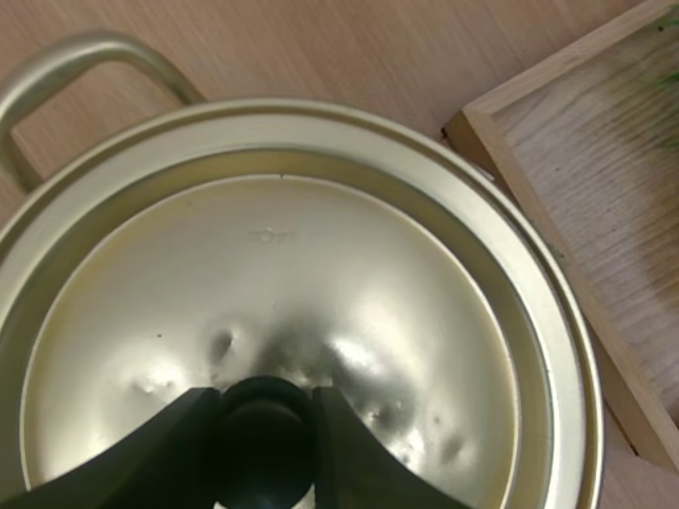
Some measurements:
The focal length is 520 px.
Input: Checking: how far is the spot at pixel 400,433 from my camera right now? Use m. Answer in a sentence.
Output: The distance between the lens and the spot at pixel 400,433 is 0.143 m.
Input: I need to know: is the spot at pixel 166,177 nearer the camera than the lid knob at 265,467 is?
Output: No.
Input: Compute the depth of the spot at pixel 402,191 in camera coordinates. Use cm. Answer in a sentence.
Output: Looking through the camera, the spot at pixel 402,191 is about 14.4 cm away.
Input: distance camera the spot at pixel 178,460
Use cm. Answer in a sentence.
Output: The spot at pixel 178,460 appears at a camera distance of 9.3 cm.
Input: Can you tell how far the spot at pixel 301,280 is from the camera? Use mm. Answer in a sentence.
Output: The camera sees the spot at pixel 301,280 at a depth of 143 mm.
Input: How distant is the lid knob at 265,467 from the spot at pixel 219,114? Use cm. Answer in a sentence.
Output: Between the spot at pixel 219,114 and the lid knob at 265,467, the distance is 9.0 cm.
